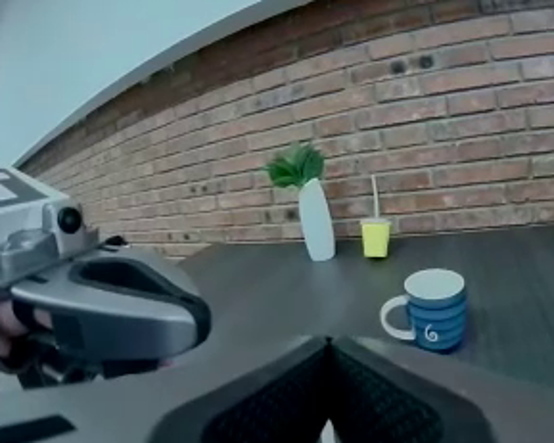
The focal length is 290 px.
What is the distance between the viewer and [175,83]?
3.309 feet

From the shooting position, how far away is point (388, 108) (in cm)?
66.6

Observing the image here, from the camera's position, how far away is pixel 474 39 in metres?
0.505

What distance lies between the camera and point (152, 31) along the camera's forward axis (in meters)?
0.826

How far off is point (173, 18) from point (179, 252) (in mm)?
894

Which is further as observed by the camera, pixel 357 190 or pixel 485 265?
pixel 357 190

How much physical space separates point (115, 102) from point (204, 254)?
0.845m

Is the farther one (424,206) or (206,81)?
(206,81)

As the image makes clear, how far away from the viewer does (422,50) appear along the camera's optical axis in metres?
0.577

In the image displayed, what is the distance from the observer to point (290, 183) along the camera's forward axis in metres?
0.698

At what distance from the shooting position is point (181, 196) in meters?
1.149

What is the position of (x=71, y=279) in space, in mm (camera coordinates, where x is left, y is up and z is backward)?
(118, -34, -154)

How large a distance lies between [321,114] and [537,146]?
576 millimetres

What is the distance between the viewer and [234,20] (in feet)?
2.289

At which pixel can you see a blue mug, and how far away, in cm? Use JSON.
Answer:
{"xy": [436, 311], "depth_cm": 29.6}

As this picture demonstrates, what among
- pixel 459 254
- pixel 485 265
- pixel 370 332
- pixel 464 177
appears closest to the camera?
pixel 370 332

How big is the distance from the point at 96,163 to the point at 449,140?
5.319 feet

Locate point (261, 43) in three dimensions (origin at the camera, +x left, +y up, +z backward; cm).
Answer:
(6.2, 53.7, -79.1)
